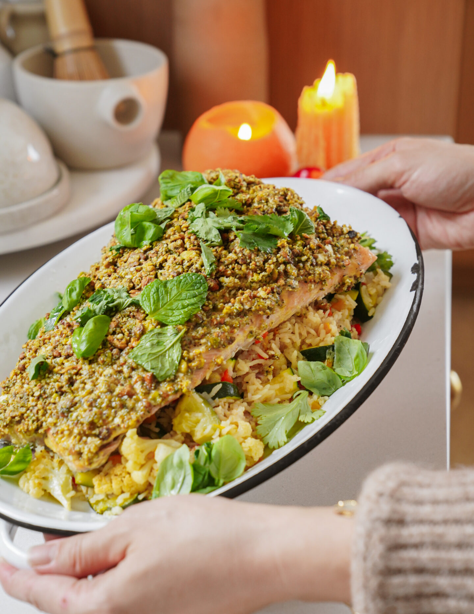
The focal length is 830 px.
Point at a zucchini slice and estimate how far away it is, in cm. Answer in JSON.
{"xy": [111, 503], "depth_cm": 51.2}
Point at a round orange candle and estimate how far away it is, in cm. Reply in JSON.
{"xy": [241, 140], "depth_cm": 83.2}
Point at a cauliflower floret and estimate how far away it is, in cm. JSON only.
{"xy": [48, 478], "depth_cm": 52.8}
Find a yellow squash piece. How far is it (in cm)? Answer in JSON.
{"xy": [196, 418], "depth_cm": 53.8}
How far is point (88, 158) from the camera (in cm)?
89.2
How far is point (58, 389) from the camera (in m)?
0.535
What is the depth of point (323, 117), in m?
0.902
